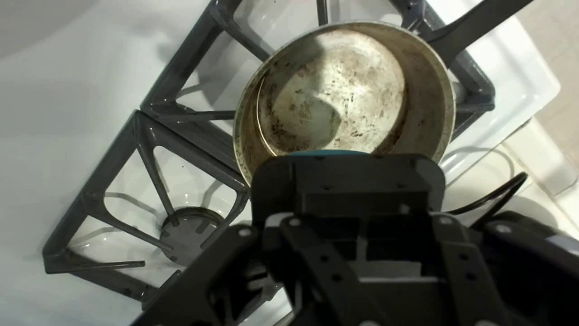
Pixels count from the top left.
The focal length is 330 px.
- farther of the surface at column 551, row 190 and the surface at column 475, row 17: the surface at column 551, row 190
- true distance the surface at column 135, row 39 to the surface at column 494, row 114: 0.35 m
- the surface at column 460, row 278 → the surface at column 551, row 190 length: 0.41 m
- the surface at column 135, row 39 depth from viewpoint: 0.28 m
- estimated depth of the surface at column 494, row 114: 0.34 m
- the surface at column 460, row 278 depth from viewpoint: 0.09 m
- estimated depth of the surface at column 97, row 49: 0.28 m
